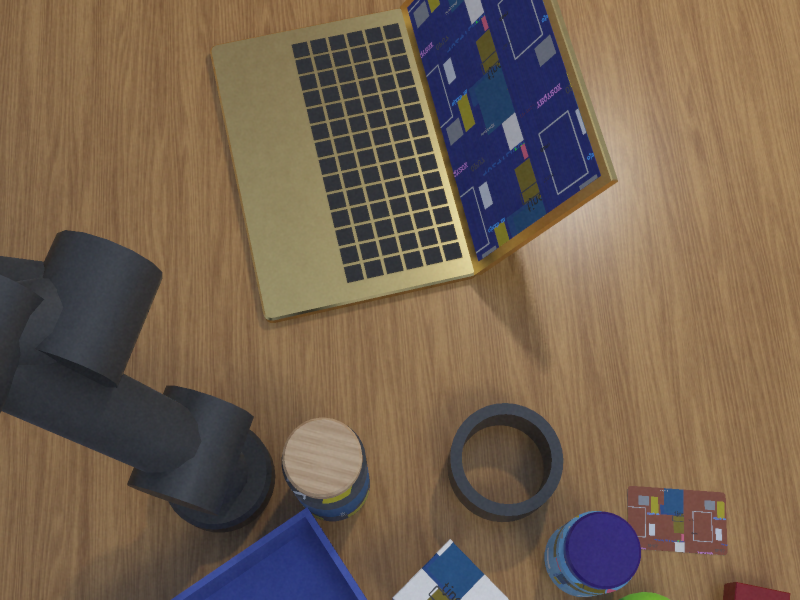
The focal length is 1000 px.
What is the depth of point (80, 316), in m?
0.591
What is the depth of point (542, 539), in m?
0.866
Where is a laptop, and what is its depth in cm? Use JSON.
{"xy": [405, 147], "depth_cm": 97.2}
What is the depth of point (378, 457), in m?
0.888
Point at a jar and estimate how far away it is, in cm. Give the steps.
Location: (593, 554)
Endpoints: (574, 518), (611, 591)
Size in pixels = √((611 - 574)² + (591 - 518)²) = 82 px
True size ≈ 6.0 cm
Depth = focal length · true size / size in pixels = 1000 · 6.0 / 82 = 73.2 cm
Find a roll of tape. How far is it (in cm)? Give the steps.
Location: (528, 427)
Endpoints: (462, 503), (545, 421)
Size in pixels = √((545 - 462)² + (503 - 421)²) = 117 px
True size ≈ 9.9 cm
Depth = focal length · true size / size in pixels = 1000 · 9.9 / 117 = 84.6 cm
